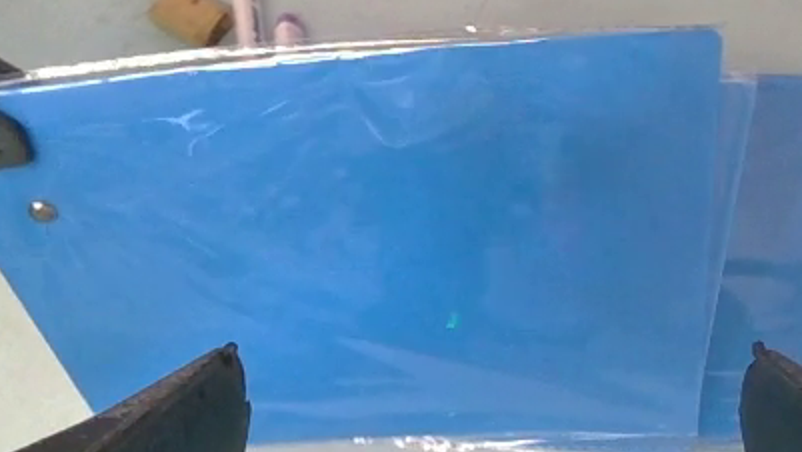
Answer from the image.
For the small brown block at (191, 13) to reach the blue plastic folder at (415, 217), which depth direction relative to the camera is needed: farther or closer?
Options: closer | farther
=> closer
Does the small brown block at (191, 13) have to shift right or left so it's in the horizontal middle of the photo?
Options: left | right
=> right
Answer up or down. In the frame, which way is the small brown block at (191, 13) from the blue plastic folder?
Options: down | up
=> up
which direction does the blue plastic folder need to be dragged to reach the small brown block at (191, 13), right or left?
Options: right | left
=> left
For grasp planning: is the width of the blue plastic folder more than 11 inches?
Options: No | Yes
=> No
